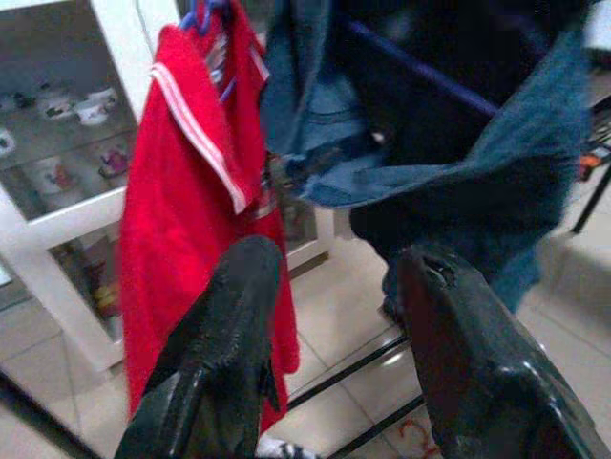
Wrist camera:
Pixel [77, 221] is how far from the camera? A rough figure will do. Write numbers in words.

Seventy-three centimetres

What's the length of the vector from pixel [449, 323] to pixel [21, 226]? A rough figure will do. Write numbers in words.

Eighty centimetres

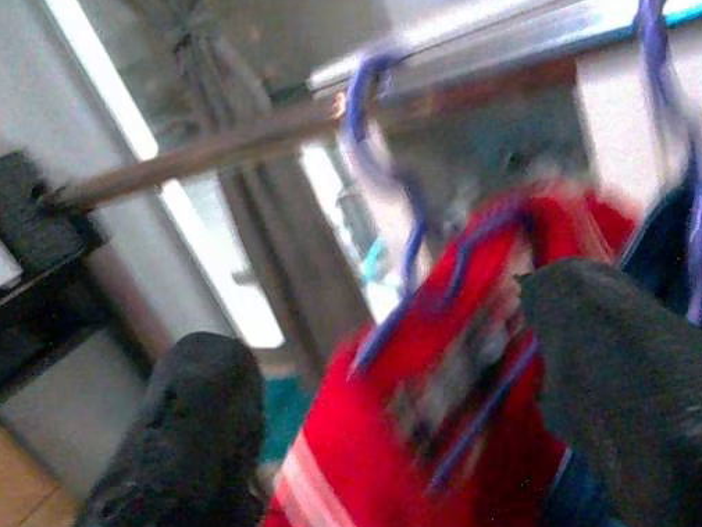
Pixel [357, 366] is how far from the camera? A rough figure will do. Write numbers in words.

Twenty-six centimetres

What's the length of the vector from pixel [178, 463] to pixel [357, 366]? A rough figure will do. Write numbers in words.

Nineteen centimetres

